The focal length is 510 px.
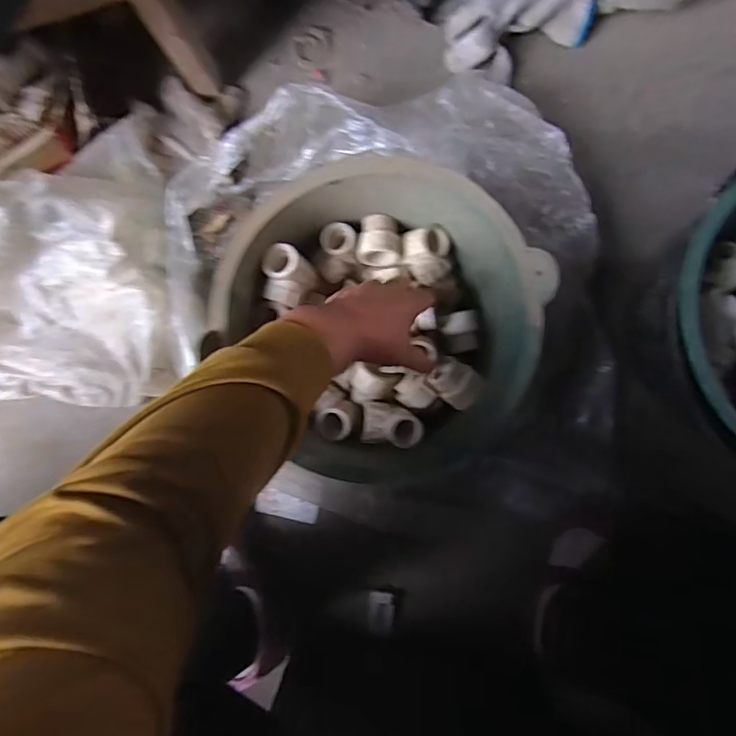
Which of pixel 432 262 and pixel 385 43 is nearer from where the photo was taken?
pixel 432 262

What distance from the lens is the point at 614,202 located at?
613 mm

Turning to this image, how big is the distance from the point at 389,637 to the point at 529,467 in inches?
10.00

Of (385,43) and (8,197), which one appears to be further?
(385,43)

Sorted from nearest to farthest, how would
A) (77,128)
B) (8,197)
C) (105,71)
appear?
(8,197) < (77,128) < (105,71)

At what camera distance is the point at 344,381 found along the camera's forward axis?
51.6 centimetres

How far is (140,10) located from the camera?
18.08 inches

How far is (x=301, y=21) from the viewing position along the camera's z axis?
610 millimetres

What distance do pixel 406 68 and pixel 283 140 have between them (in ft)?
0.599

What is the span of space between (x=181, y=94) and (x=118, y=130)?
0.281ft

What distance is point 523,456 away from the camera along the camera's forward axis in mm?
574

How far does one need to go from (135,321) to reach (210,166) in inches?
7.39

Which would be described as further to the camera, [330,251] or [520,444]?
[520,444]

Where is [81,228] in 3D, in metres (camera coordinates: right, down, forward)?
(-0.297, -0.145, 0.530)

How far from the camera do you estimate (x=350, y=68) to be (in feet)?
2.008

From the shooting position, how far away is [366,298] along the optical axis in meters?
0.396

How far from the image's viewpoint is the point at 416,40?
0.607m

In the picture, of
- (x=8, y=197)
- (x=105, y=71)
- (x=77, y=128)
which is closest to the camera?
(x=8, y=197)

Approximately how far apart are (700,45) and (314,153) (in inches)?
18.41

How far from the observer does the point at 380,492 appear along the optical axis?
567 mm

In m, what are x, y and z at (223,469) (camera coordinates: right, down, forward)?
(-0.074, 0.053, 0.264)

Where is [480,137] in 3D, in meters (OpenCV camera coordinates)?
(0.122, -0.249, 0.553)

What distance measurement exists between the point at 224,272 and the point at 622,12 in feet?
1.810
